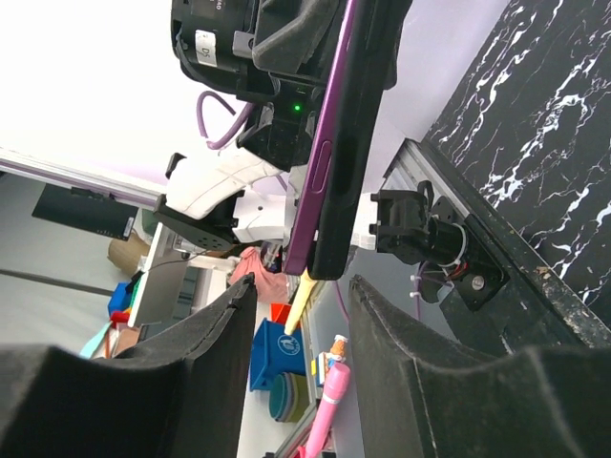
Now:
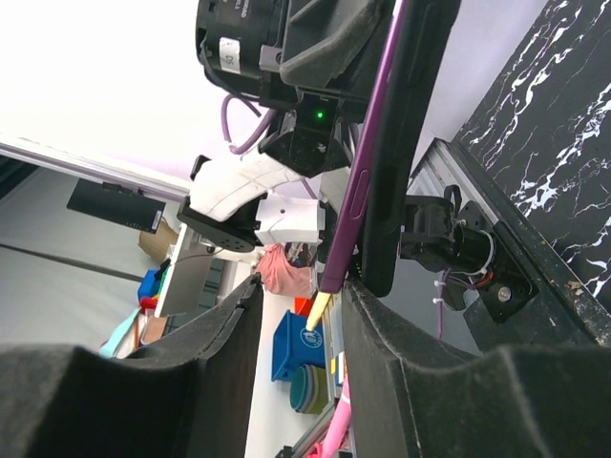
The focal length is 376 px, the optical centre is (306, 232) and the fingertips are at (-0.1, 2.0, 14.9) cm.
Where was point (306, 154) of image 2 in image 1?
[285, 147]
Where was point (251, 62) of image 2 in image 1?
[227, 53]
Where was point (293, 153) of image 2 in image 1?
[272, 146]
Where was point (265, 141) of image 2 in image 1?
[243, 135]
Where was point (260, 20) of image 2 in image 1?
[235, 12]
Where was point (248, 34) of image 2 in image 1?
[224, 27]
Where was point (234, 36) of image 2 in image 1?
[209, 28]
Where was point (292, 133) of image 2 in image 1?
[270, 126]
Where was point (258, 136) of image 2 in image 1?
[235, 131]
